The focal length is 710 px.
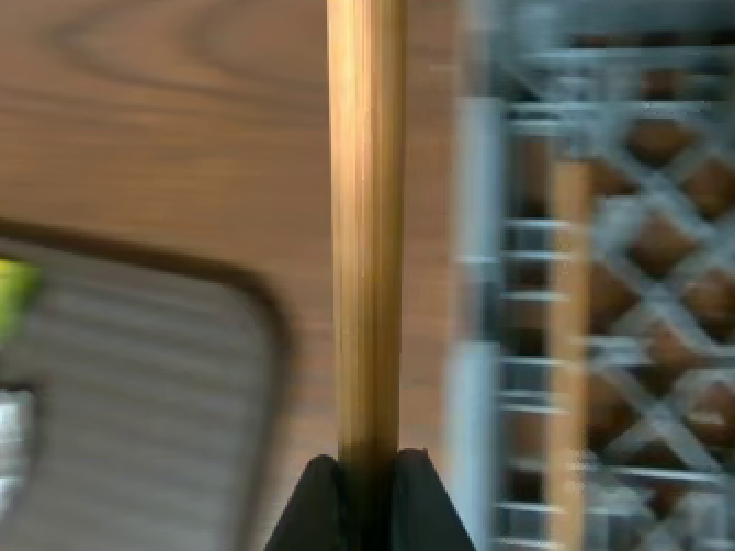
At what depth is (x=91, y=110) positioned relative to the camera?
0.421 meters

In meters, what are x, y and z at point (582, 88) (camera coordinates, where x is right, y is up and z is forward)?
(0.106, 0.092, 0.351)

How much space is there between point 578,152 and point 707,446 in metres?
0.149

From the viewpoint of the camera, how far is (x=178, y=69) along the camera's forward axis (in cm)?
41.3

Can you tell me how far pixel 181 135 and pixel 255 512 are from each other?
0.213 m

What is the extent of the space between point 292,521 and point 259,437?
1.005 ft

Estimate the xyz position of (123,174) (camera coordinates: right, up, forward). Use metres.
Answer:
(-0.142, 0.059, 0.411)

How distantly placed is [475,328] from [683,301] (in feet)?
0.421

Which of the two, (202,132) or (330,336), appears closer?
(330,336)

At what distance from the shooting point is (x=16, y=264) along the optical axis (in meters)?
0.403

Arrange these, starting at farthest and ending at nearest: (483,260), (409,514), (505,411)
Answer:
(505,411)
(483,260)
(409,514)

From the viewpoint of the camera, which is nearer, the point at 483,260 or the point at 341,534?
the point at 341,534

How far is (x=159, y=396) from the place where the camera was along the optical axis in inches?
15.19

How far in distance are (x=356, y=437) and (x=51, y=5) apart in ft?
1.460

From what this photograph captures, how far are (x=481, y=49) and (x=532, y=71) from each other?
0.081 metres

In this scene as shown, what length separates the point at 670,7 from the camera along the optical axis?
318 mm

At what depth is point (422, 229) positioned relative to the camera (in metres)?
0.372

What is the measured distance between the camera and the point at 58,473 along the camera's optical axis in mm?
391

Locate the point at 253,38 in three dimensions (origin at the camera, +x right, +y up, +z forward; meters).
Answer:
(-0.066, 0.137, 0.406)

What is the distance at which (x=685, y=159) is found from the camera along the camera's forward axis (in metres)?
0.342

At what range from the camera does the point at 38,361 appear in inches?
15.85

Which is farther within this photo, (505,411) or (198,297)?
(198,297)

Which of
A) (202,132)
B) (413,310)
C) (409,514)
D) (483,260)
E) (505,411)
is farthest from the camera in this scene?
(202,132)
